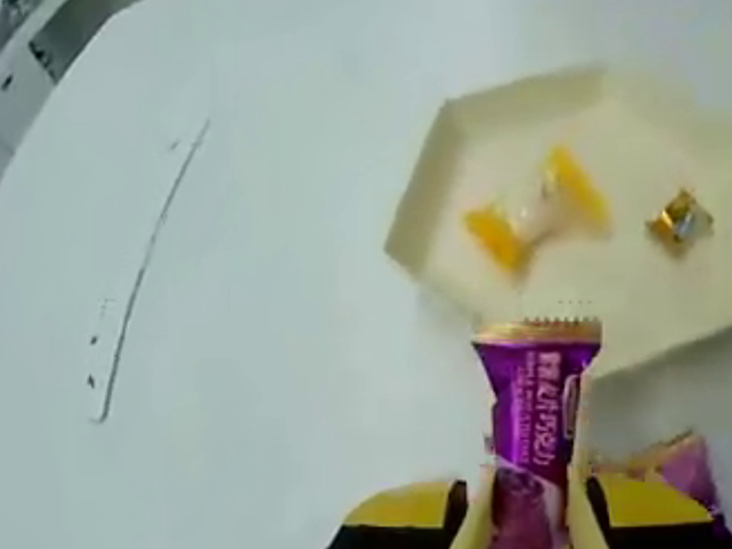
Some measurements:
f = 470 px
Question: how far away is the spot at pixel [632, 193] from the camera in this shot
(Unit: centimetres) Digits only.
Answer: 24.4

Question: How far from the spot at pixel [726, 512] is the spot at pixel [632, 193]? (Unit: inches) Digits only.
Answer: 7.5

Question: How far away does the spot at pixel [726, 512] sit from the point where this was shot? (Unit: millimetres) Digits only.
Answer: 156

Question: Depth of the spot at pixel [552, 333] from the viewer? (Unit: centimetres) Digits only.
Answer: 13.3

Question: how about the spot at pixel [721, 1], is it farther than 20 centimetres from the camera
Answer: Yes

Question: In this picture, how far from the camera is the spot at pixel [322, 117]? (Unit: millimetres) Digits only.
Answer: 374

